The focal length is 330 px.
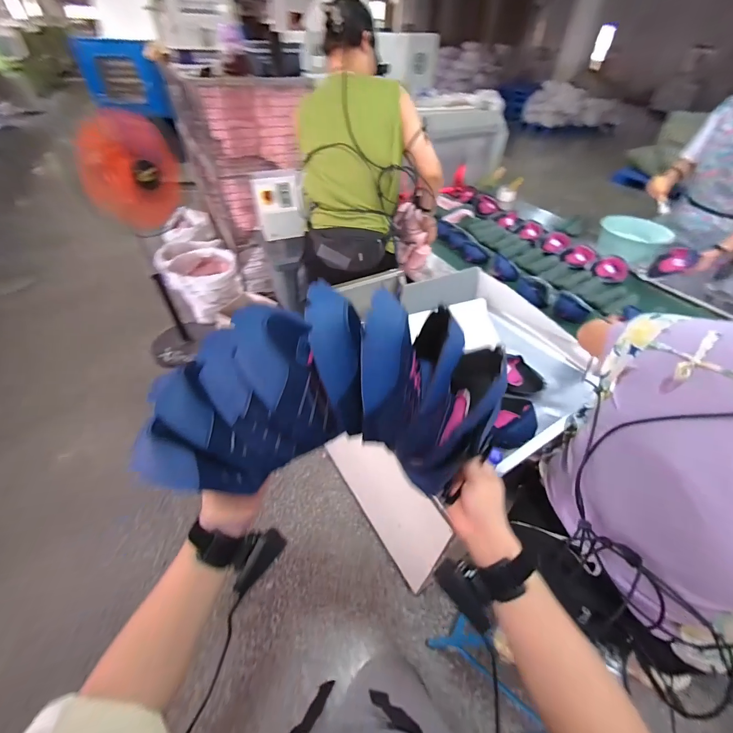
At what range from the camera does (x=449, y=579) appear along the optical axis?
373 mm

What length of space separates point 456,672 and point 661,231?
212.0 centimetres

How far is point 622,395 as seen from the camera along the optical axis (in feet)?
1.906

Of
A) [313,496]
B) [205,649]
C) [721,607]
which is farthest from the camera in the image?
[313,496]

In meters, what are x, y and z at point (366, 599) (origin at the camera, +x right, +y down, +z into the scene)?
(-0.001, 0.874, 1.229)

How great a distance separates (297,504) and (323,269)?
102.5 centimetres

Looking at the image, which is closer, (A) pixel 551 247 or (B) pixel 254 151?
(A) pixel 551 247

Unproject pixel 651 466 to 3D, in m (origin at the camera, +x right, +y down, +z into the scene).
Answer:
(0.466, 0.164, 0.536)

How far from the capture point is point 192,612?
0.344 meters

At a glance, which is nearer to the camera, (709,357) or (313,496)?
(709,357)

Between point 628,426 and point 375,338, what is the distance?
527mm

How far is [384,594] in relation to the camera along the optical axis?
4.094 ft

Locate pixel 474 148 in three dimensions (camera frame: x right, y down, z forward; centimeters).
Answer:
(71.8, -145.3, 218.7)

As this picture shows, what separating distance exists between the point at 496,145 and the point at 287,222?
5.375ft

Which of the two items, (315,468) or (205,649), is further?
(315,468)

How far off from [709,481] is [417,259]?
4.108ft

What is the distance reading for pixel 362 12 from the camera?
1.040m

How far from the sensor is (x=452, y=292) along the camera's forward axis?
1308 millimetres

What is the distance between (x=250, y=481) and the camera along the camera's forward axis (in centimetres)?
36.2

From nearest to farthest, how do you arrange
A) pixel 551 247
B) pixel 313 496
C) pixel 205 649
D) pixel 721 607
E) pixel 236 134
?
pixel 721 607
pixel 205 649
pixel 313 496
pixel 551 247
pixel 236 134

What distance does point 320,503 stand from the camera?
58.23 inches

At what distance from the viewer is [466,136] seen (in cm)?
210.6

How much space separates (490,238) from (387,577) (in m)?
1.719
